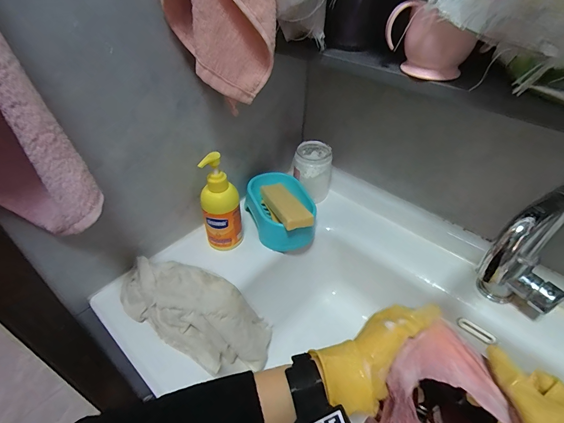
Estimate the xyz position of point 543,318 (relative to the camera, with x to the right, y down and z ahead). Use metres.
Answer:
(0.378, 0.155, 0.450)

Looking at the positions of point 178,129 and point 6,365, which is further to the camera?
point 6,365

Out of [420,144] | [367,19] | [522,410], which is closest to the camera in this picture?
[522,410]

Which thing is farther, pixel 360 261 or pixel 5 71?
pixel 360 261

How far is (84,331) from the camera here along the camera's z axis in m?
0.468

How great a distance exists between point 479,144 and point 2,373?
1540 millimetres

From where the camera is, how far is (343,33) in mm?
428

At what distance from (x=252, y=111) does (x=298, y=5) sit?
195 millimetres

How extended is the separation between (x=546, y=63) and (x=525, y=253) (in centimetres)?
26.8

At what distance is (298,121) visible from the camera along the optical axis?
0.642m

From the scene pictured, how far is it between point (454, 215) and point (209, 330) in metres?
0.450

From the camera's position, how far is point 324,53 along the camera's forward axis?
1.420 ft

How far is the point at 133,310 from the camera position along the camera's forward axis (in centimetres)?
43.8

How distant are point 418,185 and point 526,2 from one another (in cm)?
35.2

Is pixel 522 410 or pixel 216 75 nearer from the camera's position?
pixel 522 410

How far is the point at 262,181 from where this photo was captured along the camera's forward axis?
0.600 metres

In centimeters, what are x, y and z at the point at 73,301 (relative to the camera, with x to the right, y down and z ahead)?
(-30.2, 13.1, 45.0)

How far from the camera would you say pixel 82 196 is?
0.301 metres

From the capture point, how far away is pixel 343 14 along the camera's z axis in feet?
1.337

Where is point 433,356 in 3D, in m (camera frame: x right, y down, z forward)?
(0.168, 0.160, 0.344)

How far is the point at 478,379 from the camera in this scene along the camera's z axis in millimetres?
329

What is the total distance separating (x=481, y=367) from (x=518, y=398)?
0.044 metres

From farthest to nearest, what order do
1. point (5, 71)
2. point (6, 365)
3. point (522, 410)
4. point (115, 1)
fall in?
point (6, 365)
point (115, 1)
point (522, 410)
point (5, 71)
